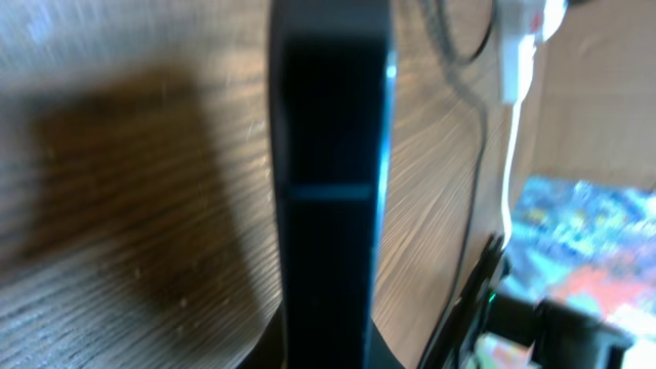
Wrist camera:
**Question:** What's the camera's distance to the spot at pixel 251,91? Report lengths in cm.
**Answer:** 13.1 cm

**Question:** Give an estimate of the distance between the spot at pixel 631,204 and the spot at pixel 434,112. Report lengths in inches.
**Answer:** 32.2 in

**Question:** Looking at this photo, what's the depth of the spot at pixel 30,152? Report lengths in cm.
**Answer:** 8.2 cm

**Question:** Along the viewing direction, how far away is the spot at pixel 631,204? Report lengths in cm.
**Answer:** 78.4 cm

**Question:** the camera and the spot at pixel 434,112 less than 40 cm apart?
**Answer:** yes

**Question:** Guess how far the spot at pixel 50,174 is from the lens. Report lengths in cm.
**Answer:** 8.6 cm

